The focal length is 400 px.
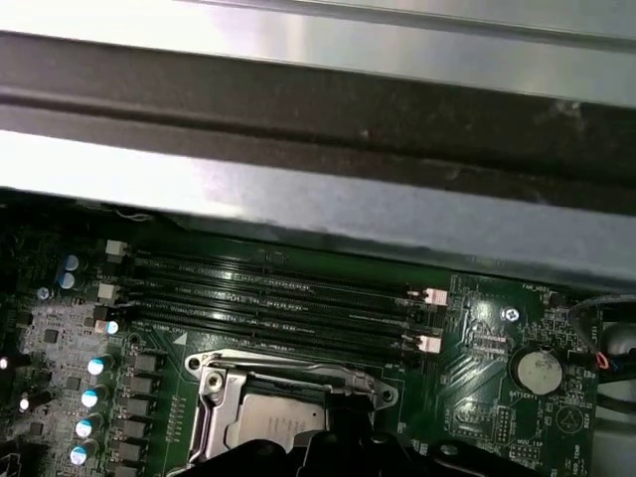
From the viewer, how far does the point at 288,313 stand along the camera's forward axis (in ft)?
0.62

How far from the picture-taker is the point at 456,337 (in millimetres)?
187

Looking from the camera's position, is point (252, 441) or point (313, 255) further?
point (313, 255)

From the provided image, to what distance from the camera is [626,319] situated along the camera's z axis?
0.20 meters

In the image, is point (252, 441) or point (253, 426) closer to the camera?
point (252, 441)

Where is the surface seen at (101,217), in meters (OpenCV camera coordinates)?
(-0.108, -0.014, 0.198)

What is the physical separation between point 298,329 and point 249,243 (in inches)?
1.89

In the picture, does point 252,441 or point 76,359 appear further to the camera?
point 76,359

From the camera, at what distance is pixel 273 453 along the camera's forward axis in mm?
102

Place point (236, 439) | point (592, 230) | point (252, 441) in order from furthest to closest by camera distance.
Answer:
1. point (236, 439)
2. point (252, 441)
3. point (592, 230)

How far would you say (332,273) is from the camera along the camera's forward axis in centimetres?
19.0

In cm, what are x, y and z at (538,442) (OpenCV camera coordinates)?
(10.3, 9.2, 18.1)

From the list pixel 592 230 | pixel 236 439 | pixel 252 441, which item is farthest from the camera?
pixel 236 439

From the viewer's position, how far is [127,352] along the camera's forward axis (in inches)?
7.58

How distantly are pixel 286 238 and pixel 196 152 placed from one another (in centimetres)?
13.9

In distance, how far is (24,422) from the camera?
0.630ft

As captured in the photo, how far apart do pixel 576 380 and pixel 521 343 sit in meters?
0.03

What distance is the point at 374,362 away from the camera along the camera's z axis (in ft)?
0.61

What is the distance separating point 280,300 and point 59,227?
12.0 cm

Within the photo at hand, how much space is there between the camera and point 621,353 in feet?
0.64

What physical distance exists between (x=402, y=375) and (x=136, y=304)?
133 millimetres

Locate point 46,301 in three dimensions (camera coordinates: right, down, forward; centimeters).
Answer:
(-13.7, 2.9, 19.7)

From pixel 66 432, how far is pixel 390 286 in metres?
0.17
